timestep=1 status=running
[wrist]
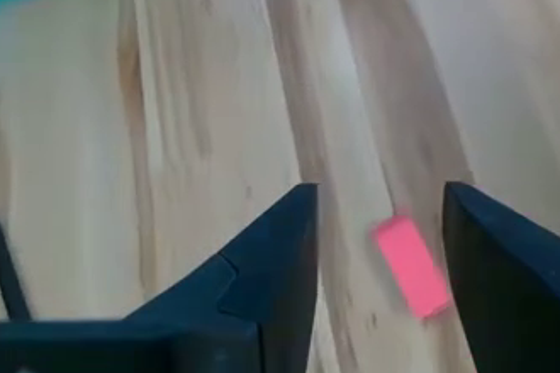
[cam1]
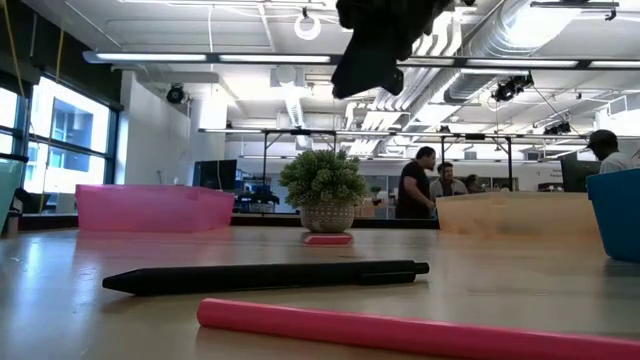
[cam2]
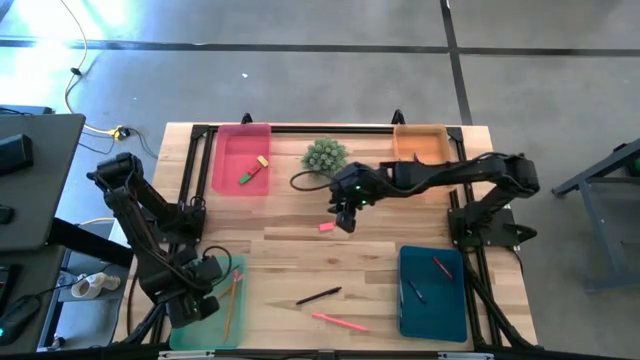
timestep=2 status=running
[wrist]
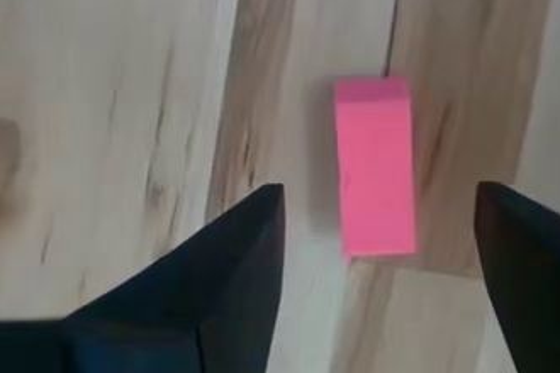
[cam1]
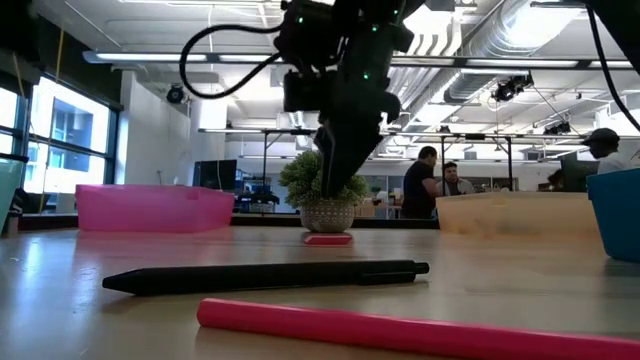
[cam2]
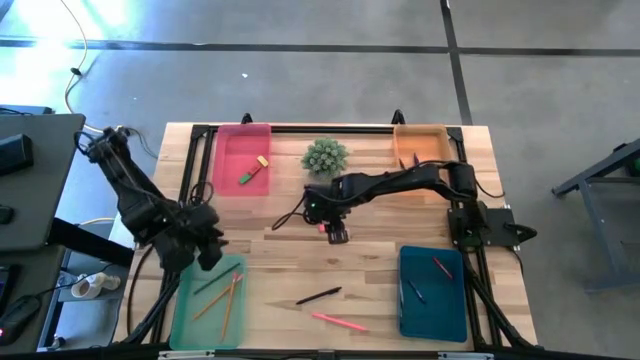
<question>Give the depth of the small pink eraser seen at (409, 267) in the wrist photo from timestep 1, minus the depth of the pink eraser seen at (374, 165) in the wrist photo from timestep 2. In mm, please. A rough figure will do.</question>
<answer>115 mm</answer>
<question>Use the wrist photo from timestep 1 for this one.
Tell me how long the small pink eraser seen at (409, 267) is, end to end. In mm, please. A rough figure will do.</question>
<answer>Around 51 mm</answer>
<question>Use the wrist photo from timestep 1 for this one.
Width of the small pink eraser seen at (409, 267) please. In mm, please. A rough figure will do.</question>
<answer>Around 22 mm</answer>
